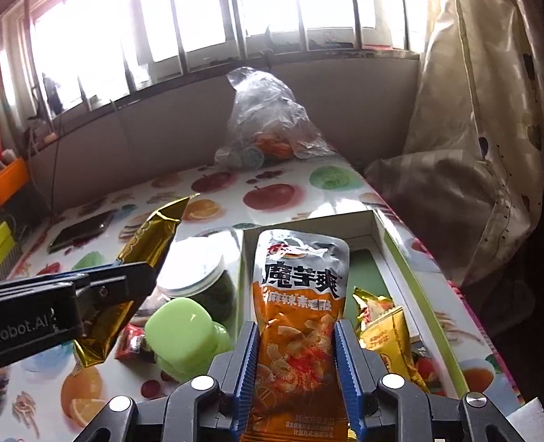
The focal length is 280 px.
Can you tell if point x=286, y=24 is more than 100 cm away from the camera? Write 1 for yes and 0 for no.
0

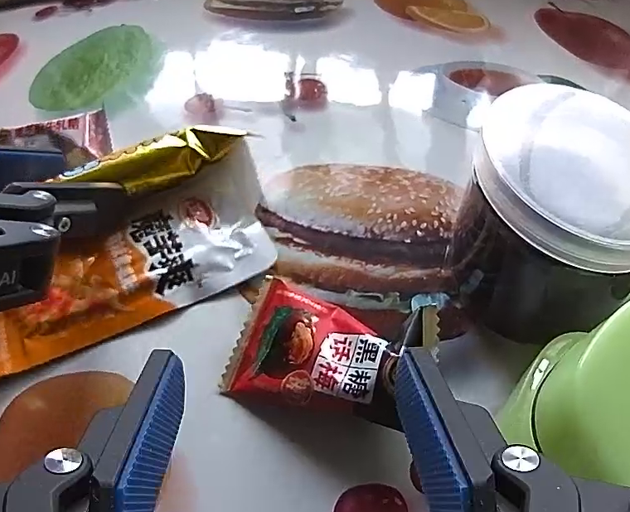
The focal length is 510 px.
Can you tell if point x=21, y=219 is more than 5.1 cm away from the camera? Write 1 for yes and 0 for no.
1

